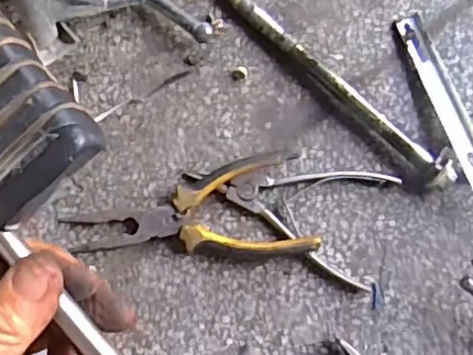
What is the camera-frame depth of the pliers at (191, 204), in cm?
47.1
